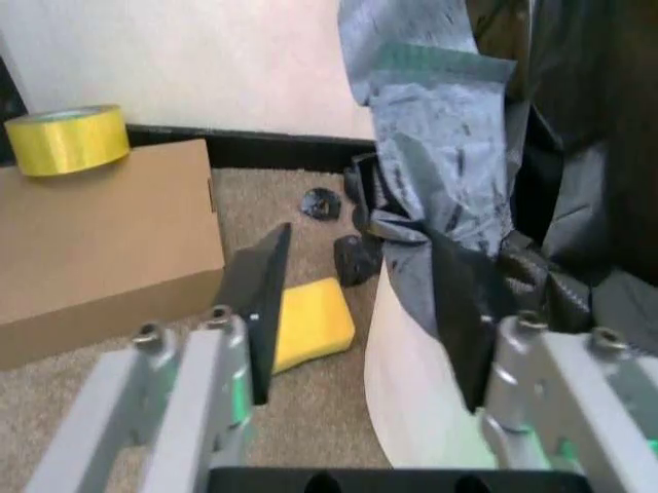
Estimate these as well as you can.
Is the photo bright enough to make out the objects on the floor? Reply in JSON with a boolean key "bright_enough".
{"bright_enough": true}

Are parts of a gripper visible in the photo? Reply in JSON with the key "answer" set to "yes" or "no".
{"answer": "yes"}

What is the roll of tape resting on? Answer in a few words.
A cardboard box

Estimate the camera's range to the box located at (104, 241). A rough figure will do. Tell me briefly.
Roughly 14 inches from the viewpoint.

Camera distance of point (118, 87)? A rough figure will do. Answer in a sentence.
I'd say 17 inches.

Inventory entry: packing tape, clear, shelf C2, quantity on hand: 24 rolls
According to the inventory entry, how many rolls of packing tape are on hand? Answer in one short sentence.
There are 24 rolls of packing tape on hand.

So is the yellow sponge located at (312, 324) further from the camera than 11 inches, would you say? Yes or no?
Yes.

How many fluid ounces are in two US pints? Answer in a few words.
32 fluid ounces

